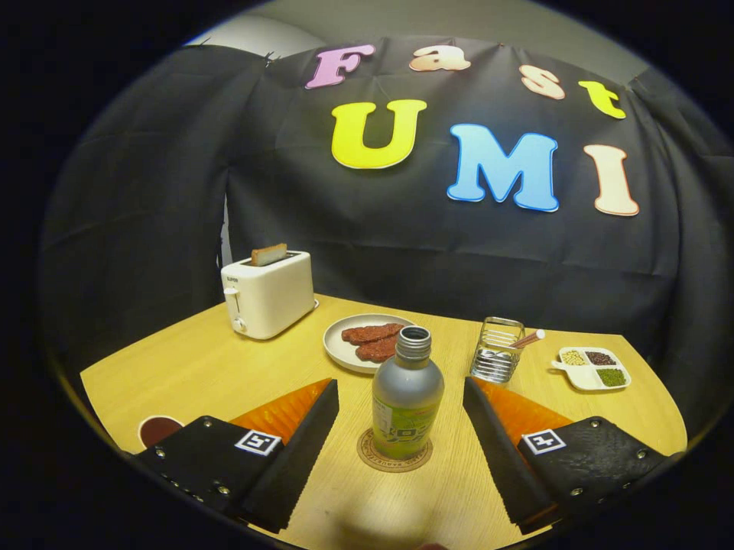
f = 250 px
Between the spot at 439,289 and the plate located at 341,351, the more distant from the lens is the spot at 439,289.
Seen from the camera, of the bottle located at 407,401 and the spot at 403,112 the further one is the spot at 403,112.
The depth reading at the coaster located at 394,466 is 18.7 centimeters.
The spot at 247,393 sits 31.3 centimeters from the camera.
